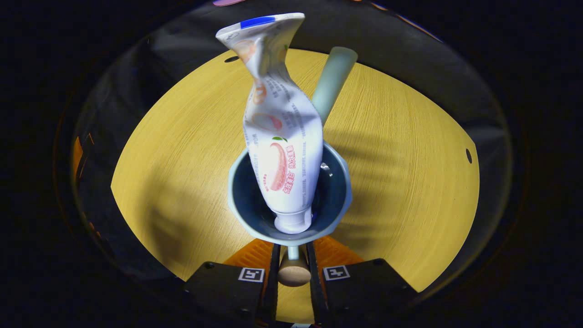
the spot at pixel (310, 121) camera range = 2.7 in
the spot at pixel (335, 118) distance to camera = 9.6 in
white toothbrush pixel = Can't see any white toothbrush
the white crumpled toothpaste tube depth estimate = 3.0 in
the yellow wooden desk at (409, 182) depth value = 7.9 in
